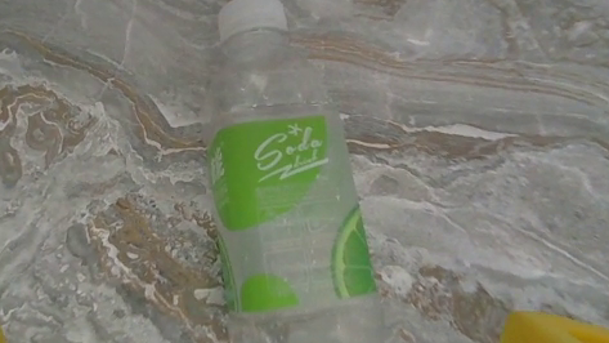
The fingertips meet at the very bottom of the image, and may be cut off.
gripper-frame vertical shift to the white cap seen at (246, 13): up by 3 cm
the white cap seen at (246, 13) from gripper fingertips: 17 cm
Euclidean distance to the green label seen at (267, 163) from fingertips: 11 cm
